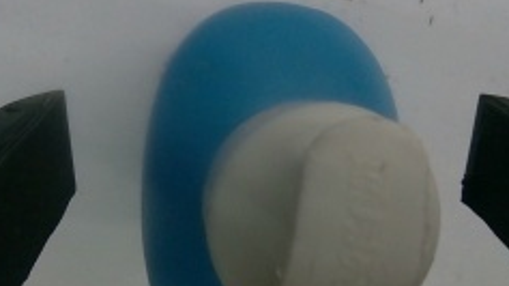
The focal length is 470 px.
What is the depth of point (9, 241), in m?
0.071
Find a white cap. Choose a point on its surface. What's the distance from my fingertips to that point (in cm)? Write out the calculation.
Where the fingertips would meet: pixel (261, 113), depth: about 11.4 cm
White cap: pixel (323, 203), depth: about 5.3 cm
Ahead = object depth - fingertip depth = 5.3 - 11.4 = -6.1 cm
Right of the fingertips: about 0.2 cm
Down from the fingertips: about 0.6 cm
Straight-line distance = sqrt(ahead^2 + right^2 + down^2) = sqrt((-6.1)^2 + 0.2^2 + 0.6^2) = 6.1 cm
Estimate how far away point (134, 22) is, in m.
0.243
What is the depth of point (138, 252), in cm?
24.6
